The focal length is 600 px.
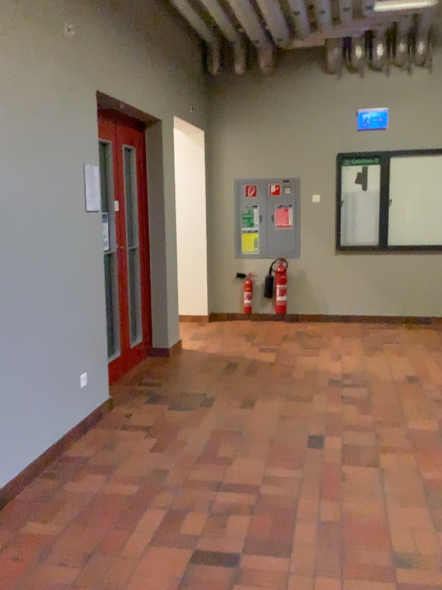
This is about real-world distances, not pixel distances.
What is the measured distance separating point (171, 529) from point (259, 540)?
0.40 meters

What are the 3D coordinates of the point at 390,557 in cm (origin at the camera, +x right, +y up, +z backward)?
(69, -106, -247)

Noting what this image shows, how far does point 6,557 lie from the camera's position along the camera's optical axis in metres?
2.50

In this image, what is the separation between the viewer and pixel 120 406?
437 cm

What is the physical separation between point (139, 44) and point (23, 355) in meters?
2.86

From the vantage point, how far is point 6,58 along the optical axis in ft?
9.42

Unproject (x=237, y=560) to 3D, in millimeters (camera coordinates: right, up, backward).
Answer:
(64, -1072, -2464)

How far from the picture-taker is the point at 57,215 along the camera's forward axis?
3.45m

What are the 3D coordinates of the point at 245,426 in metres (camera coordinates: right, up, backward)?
(0.16, -0.85, -3.94)

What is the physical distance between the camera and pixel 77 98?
12.1ft

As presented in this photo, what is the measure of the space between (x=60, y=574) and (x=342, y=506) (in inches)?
51.4

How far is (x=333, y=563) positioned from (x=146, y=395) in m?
2.46

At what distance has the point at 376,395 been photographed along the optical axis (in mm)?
4509

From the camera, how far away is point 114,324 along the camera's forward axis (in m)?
4.59

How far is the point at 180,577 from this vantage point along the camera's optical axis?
2358mm

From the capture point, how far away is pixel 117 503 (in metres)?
2.93
